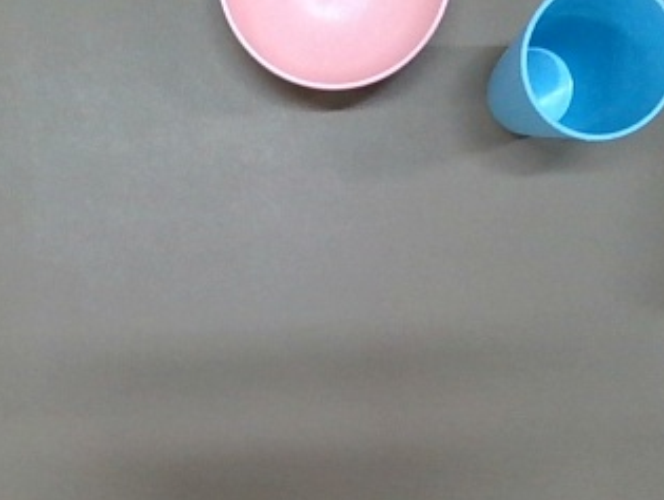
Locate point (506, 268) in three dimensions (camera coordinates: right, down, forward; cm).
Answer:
(11.3, 1.4, 55.6)

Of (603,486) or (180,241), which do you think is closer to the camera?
(180,241)

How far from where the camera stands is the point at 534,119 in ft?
1.525

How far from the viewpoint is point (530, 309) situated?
21.99 inches

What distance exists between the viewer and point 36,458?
524 mm

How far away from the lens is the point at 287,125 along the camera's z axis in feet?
1.764

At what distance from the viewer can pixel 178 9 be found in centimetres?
52.8

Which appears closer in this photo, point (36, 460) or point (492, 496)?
point (36, 460)

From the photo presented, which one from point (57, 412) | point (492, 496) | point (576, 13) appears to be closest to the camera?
point (576, 13)

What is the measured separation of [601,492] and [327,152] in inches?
11.68

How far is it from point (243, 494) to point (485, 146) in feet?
0.919

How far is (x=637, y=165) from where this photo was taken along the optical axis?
1.849ft

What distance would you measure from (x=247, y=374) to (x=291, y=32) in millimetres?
219

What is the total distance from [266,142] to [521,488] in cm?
29.0

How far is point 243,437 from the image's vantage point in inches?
21.24

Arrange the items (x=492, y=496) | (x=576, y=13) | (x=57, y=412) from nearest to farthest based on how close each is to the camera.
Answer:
(x=576, y=13) < (x=57, y=412) < (x=492, y=496)

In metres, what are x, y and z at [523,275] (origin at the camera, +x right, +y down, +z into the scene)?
(0.125, 0.018, 0.558)

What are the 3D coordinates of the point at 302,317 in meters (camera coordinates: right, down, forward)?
(-0.020, 0.045, 0.542)

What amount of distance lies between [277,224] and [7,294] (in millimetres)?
185

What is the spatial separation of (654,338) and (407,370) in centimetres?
16.5

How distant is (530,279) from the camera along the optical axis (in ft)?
1.831

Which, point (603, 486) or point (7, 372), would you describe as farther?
point (603, 486)

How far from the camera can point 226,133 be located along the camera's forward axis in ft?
1.751
